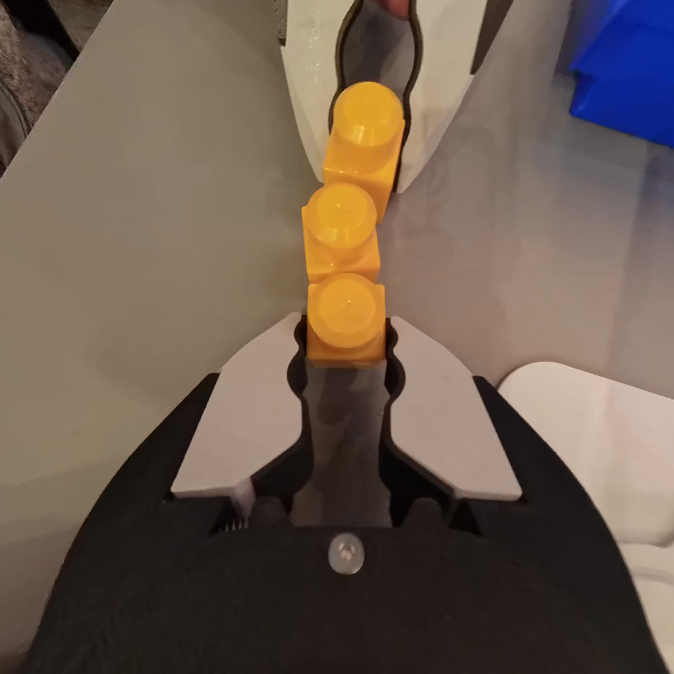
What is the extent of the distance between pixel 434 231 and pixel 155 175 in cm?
16.3

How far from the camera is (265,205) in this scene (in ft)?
0.582

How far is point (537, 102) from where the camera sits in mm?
191

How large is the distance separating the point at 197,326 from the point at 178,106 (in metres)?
0.137

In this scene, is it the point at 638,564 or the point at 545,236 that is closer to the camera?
the point at 638,564

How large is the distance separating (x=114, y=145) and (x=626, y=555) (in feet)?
1.110

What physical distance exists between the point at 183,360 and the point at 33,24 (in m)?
0.526

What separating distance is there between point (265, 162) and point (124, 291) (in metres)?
0.106

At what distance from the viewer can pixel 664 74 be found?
0.151 meters

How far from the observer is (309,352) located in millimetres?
119

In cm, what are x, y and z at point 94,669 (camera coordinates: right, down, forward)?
(-3.1, 4.2, 4.0)

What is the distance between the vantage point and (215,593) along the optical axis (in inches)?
1.82

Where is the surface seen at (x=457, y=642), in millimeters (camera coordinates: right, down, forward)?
(16, 41, 41)

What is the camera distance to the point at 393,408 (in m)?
0.082

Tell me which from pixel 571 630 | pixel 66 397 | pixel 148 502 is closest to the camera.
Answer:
pixel 571 630

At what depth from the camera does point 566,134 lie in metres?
0.187

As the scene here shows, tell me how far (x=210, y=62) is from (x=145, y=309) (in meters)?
0.161

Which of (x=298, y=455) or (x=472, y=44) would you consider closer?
(x=298, y=455)

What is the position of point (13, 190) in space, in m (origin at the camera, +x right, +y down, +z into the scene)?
(-0.179, -0.081, 0.177)

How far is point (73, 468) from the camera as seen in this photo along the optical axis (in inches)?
5.93

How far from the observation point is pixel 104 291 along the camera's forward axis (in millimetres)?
167

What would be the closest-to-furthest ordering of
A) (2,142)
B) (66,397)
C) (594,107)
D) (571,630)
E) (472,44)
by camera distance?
(571,630) < (472,44) < (66,397) < (594,107) < (2,142)

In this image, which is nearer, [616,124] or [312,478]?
[312,478]
